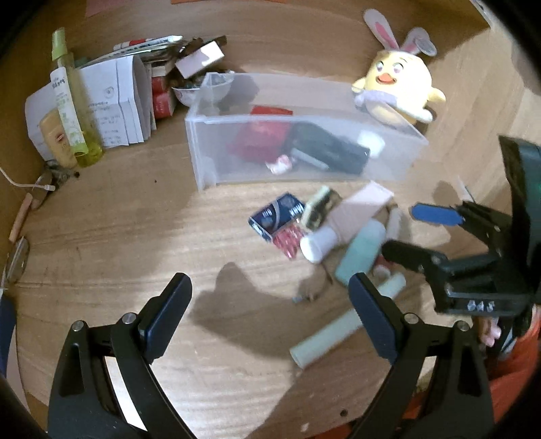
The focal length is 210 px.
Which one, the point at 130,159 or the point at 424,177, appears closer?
the point at 130,159

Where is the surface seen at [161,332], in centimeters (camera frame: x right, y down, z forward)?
(-4.5, 4.7, 6.8)

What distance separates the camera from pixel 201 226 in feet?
0.56

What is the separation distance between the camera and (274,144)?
0.17 m

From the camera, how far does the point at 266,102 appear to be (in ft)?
0.92

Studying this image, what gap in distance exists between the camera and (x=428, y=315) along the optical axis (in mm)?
132

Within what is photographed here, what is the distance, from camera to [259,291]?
14.3cm

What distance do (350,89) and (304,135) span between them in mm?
201

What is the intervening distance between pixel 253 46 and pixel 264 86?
14.1cm

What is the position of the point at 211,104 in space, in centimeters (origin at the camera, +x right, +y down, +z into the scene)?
(-7.8, -15.0, 23.8)

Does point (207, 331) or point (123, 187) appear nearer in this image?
point (207, 331)

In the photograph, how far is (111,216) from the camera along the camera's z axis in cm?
16.6

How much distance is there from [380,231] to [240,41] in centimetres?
39.0

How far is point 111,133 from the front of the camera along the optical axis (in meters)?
0.21

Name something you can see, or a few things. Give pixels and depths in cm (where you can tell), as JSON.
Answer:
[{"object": "green spray bottle", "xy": [73, 101]}, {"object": "pink tube", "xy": [358, 209], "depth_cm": 18.6}, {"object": "teal bottle", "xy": [362, 252], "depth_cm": 15.6}, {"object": "dark blue box", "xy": [276, 216], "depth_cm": 17.7}, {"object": "cream stick", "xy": [325, 338], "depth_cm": 11.3}, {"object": "clear plastic bin", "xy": [237, 162]}]

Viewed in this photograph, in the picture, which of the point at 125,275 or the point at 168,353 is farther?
the point at 125,275

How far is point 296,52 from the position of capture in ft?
1.04

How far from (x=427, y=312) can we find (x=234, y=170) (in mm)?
227
